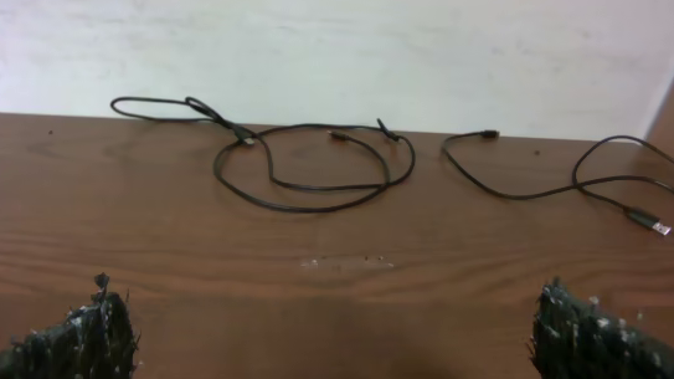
In this image, which is closer: the spot at pixel (150,356) or the spot at pixel (307,240)? Tell me briefly. Answer: The spot at pixel (150,356).
In this image, which is closer: the spot at pixel (464,326) or the spot at pixel (541,106)? Tell me briefly. Answer: The spot at pixel (464,326).
In this image, which is closer: the spot at pixel (392,302) or the spot at pixel (191,70)? Tell me briefly. Answer: The spot at pixel (392,302).
What's the depth to the spot at pixel (46,300) in centimetres? Roughly is fine. Tell me briefly. Answer: 30 cm, roughly.
